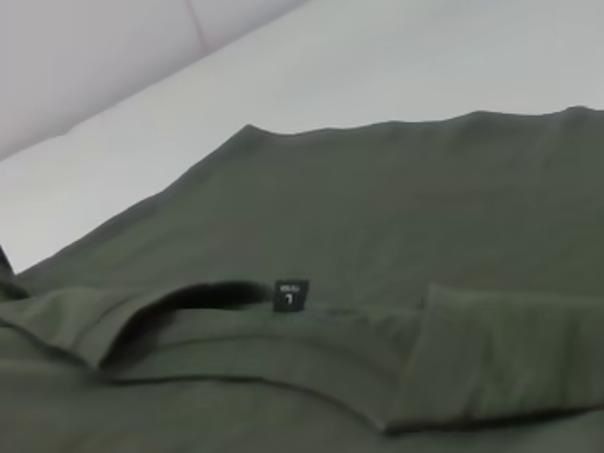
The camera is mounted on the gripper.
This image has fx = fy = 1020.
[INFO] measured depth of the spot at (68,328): 20.1 inches
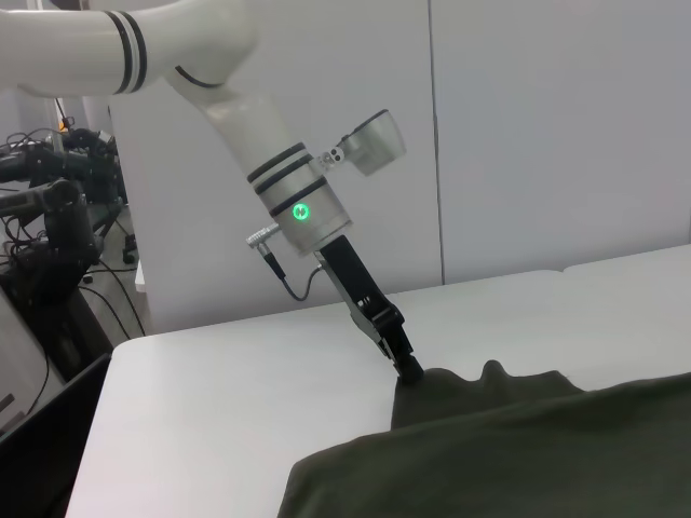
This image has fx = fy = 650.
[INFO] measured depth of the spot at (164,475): 20.7 inches
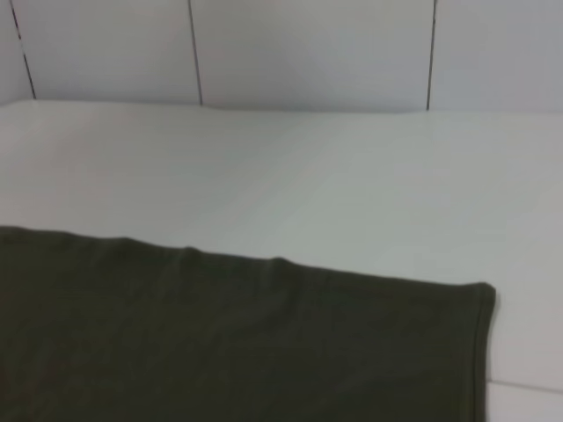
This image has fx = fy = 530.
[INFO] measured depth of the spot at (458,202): 21.6 inches
